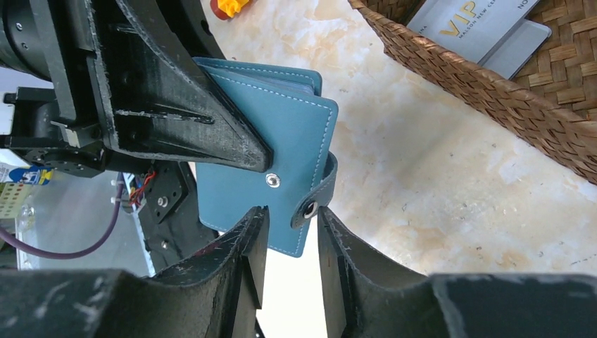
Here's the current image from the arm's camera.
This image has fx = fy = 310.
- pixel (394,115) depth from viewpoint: 24.0 centimetres
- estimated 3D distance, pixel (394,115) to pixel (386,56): 5.2 centimetres
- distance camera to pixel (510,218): 18.8 centimetres
